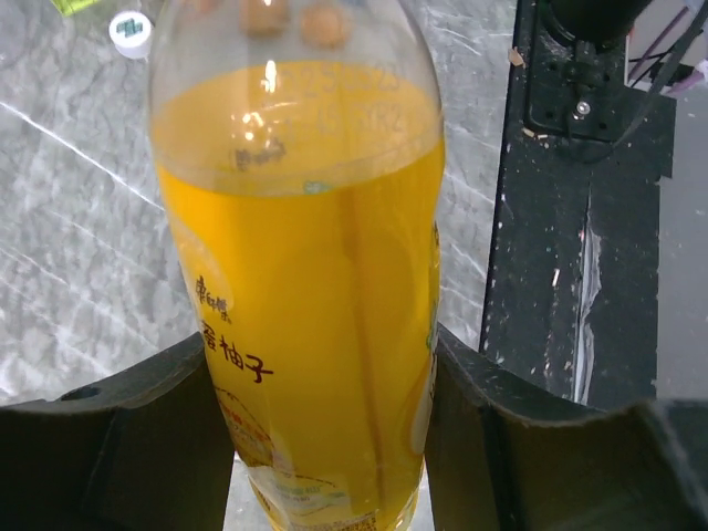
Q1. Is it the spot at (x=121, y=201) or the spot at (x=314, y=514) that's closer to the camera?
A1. spot at (x=314, y=514)

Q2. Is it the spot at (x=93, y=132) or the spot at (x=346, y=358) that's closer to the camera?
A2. spot at (x=346, y=358)

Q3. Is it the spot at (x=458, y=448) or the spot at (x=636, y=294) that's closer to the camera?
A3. spot at (x=458, y=448)

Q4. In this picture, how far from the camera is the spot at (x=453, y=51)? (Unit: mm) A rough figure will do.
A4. 325

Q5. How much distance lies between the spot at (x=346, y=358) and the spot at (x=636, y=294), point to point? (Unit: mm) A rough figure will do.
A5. 290

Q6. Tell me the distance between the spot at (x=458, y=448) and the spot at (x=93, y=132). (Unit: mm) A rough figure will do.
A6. 316

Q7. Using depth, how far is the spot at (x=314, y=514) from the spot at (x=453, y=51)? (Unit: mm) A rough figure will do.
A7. 326

